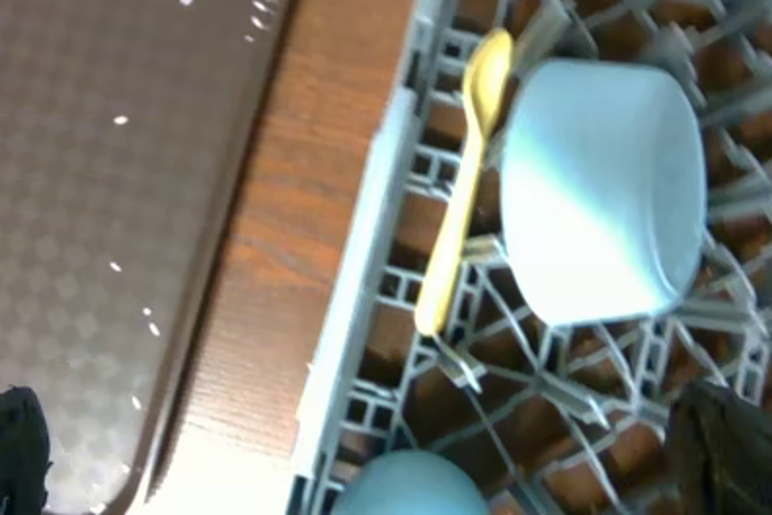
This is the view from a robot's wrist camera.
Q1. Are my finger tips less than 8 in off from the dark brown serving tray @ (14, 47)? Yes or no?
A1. no

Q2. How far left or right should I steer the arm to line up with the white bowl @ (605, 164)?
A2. 3.7 in right

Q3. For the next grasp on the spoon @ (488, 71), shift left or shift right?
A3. right

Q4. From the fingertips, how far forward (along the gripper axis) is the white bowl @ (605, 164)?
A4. roughly 5.7 in

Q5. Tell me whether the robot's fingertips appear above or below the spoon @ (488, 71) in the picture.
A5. below

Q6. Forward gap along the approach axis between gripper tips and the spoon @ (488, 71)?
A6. roughly 9.9 in

